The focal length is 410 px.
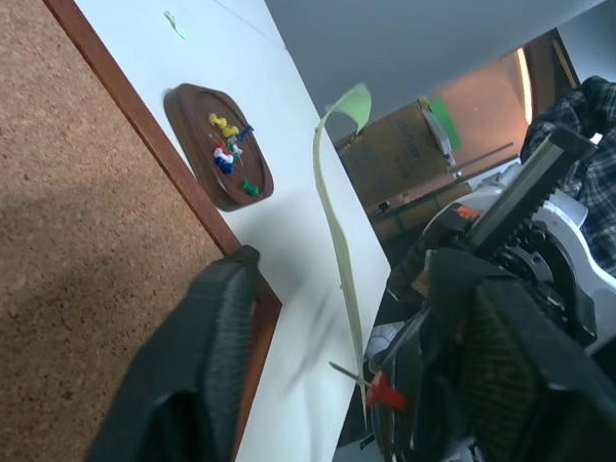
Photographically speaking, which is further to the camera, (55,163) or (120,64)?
(120,64)

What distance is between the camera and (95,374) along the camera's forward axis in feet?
0.427

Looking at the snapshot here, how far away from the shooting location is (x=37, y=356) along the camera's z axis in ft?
0.382

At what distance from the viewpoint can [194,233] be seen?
0.691 ft

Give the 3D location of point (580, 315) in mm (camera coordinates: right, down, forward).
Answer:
(95, 30, 140)

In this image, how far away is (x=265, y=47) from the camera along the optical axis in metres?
0.560

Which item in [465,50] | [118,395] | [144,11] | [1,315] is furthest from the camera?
[465,50]

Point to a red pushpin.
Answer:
(384, 392)

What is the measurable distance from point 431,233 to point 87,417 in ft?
0.412

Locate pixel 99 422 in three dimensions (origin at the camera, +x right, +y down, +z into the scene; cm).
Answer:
(-6.5, 6.0, 12.5)

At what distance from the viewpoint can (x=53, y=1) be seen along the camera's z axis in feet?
0.593

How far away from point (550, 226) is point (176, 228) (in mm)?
170

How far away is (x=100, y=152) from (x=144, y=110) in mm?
48

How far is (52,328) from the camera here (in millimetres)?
124

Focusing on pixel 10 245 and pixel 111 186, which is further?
pixel 111 186

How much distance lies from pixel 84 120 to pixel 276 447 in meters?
0.191

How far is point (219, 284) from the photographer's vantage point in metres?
0.082

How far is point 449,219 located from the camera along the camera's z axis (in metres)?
0.140
